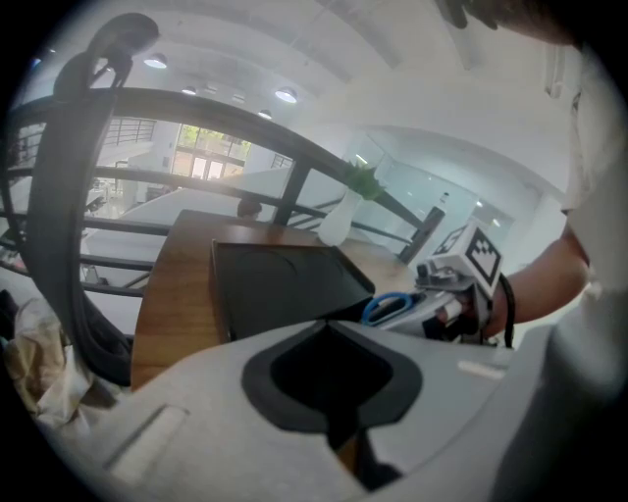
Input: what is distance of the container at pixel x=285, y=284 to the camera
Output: Its depth is about 191 mm.
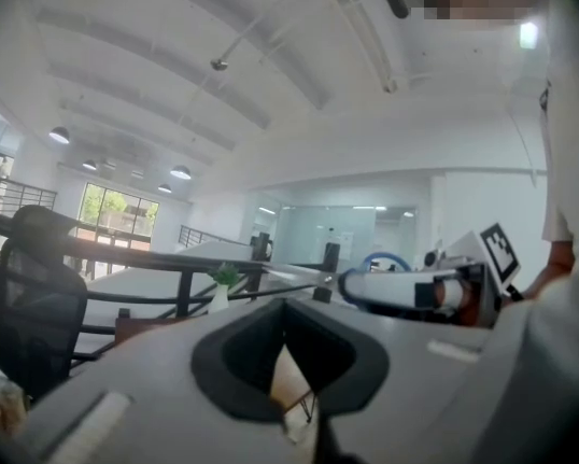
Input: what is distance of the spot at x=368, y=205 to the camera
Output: Its depth is about 3631 mm.
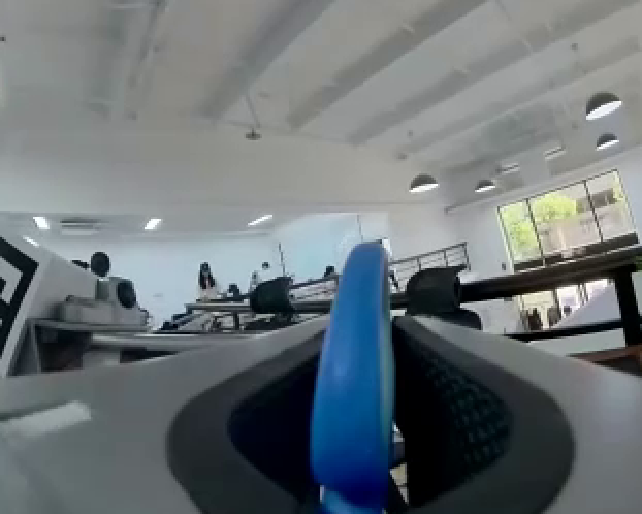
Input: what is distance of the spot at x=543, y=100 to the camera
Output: Its depth is about 4216 mm.
